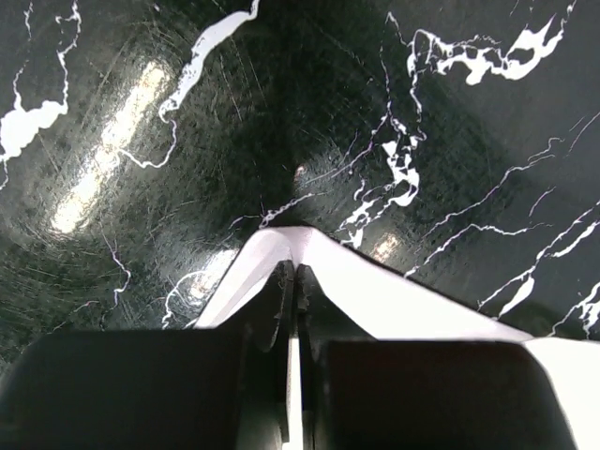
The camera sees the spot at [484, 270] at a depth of 19.0 centimetres.
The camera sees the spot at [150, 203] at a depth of 14.7 centimetres.
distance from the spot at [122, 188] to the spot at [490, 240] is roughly 17.2 centimetres
